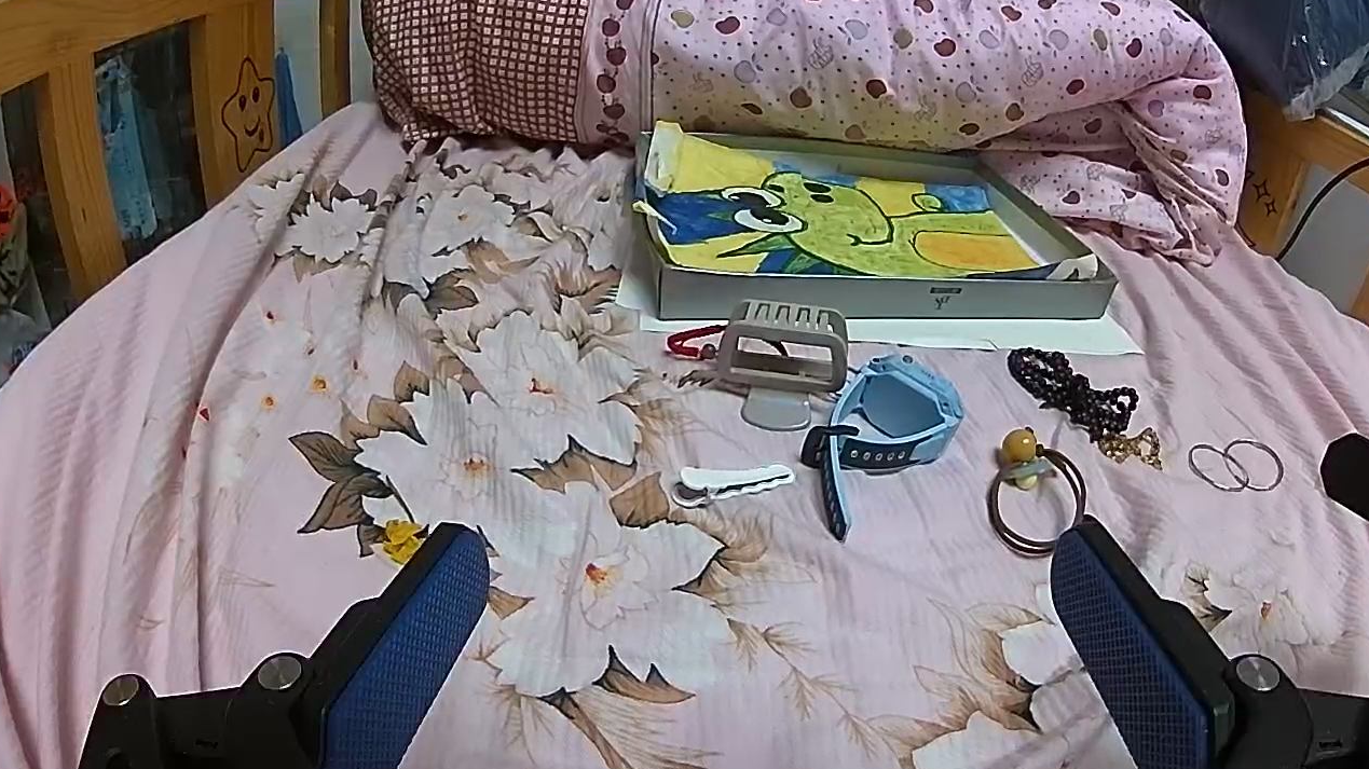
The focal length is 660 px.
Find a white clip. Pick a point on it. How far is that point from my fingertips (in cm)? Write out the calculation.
Where the fingertips would meet: pixel (764, 511), depth ≈ 13.1 cm
White clip: pixel (698, 485), depth ≈ 27.0 cm
Forward = object depth - fingertip depth = 27.0 - 13.1 = 13.9 cm
Right of the fingertips ≈ -2.8 cm
Down from the fingertips ≈ 2.6 cm
Distance = √(forward² + right² + down²) = √(13.9² + (-2.8)² + 2.6²) = 14.4 cm
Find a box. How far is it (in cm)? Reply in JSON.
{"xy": [681, 290], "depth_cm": 37.8}
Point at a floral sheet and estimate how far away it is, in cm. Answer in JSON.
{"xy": [722, 753], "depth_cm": 17.3}
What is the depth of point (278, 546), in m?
0.19
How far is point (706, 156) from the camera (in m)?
0.57
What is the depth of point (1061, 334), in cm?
44.4
